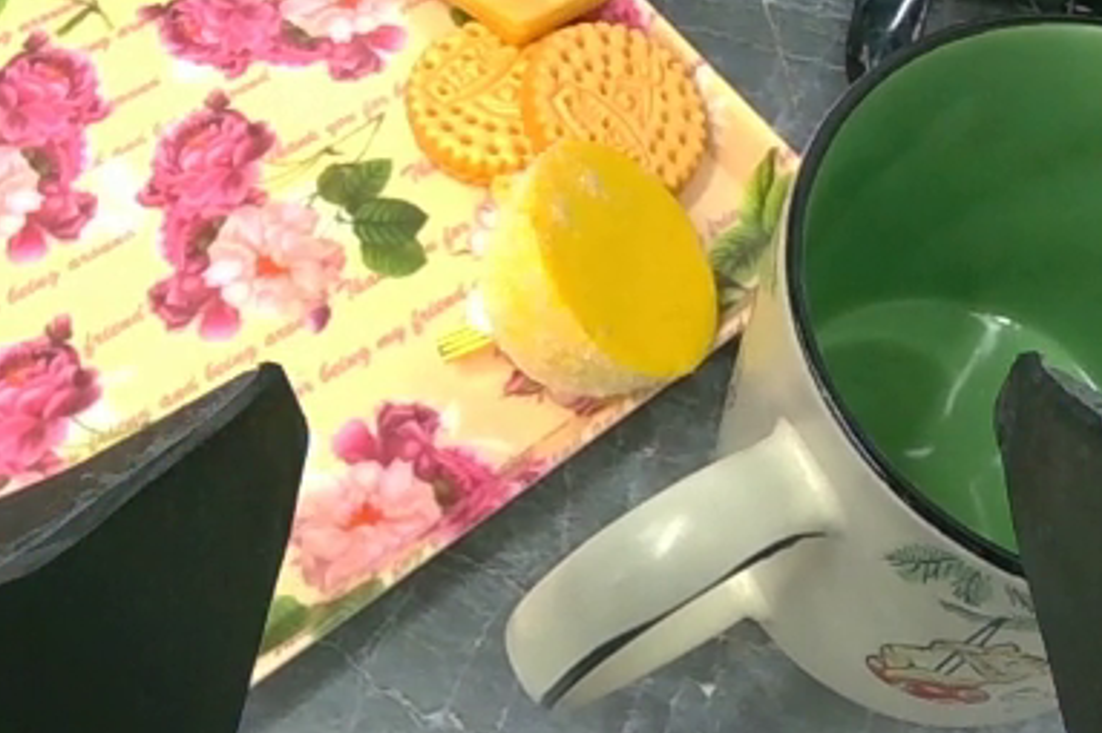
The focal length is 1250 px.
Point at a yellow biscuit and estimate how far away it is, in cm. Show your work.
Location: (611, 93)
Opposite edges: (524, 73), (707, 124)
Size in pixels = sqrt((707 - 524)**2 + (124 - 73)**2) = 190 px
Actual size ~ 4.6 cm
Distance = focal length * actual size / size in pixels = 1250 * 4.6 / 190 = 30.3 cm
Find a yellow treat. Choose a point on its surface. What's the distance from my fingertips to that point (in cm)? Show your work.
Where the fingertips would meet: pixel (648, 394), depth ~ 15.0 cm
Yellow treat: pixel (594, 271), depth ~ 25.6 cm
Forward = object depth - fingertip depth = 25.6 - 15.0 = 10.6 cm
Right of the fingertips ~ -1.2 cm
Down from the fingertips ~ -1.3 cm
Distance = sqrt(forward**2 + right**2 + down**2) = sqrt(10.6**2 + (-1.2)**2 + (-1.3)**2) = 10.7 cm
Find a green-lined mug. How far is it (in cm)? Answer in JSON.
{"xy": [1068, 199], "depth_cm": 24.7}
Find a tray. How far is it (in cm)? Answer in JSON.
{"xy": [27, 185], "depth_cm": 30.1}
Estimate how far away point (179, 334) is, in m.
0.285
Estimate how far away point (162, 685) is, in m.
0.108
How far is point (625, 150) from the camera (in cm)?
29.5
